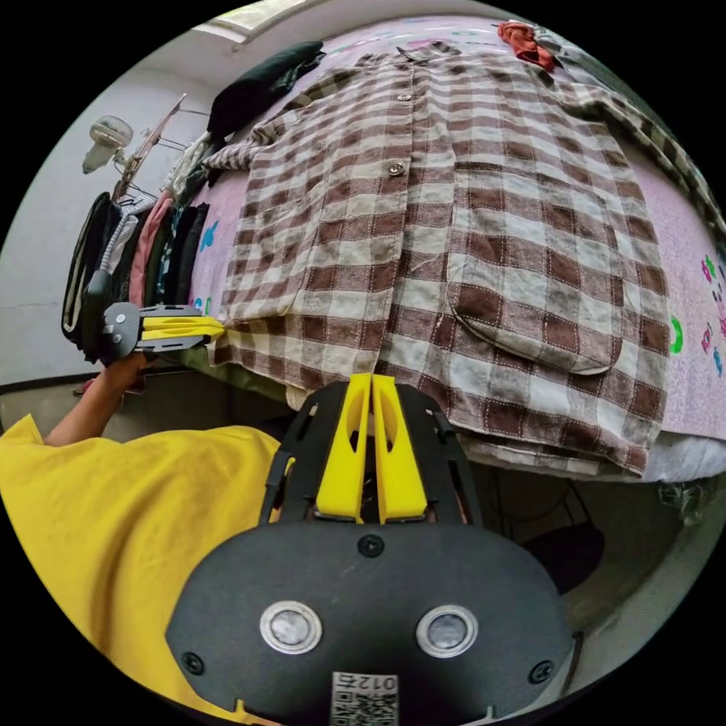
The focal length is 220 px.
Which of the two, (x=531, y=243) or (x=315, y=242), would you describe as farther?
(x=315, y=242)

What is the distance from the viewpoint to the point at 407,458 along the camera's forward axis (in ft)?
0.230

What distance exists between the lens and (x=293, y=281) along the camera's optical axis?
281mm

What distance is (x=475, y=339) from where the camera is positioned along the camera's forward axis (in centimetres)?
18.2

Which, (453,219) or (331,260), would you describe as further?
(331,260)

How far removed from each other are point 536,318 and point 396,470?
0.611ft

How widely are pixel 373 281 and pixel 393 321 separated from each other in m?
0.051

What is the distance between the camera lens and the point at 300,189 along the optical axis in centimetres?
29.7

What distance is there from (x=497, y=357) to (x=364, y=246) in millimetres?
181

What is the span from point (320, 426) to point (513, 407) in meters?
0.177

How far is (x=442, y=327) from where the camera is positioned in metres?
0.192

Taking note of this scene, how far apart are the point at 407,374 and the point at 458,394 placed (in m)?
0.052

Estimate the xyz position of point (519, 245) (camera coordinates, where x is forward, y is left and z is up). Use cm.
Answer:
(15.9, -14.8, 11.4)

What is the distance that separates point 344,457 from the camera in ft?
0.231

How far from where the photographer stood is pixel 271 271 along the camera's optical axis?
1.047ft

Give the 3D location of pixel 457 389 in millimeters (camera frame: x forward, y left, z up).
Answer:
(185, -85, -23)

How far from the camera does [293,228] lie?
0.298 meters

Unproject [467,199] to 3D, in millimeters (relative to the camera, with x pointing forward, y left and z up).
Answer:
(183, -112, 178)

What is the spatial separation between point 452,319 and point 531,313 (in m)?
0.075

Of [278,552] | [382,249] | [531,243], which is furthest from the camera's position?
[382,249]

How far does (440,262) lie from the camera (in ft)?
0.649

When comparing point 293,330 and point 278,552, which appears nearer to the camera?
point 278,552

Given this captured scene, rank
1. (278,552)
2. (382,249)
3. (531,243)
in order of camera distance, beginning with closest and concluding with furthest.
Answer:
(278,552) < (531,243) < (382,249)
